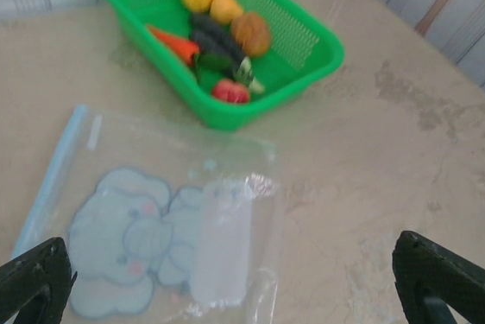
Input: Ranking the objects by how close they appear to the image's bottom edge, closest first, does the food at (250, 33) rank above the strawberry at (230, 91)?
Output: No
Input: With the camera looking straight north, which compass direction, west or east, leads from the carrot at (175, 43) toward the food at (250, 33)?
Output: East
Input: Suppose a toy car drives from the zip-top bag at (168, 231) straight to the photo's left side. Does it have to cross the middle of the photo?
Output: No
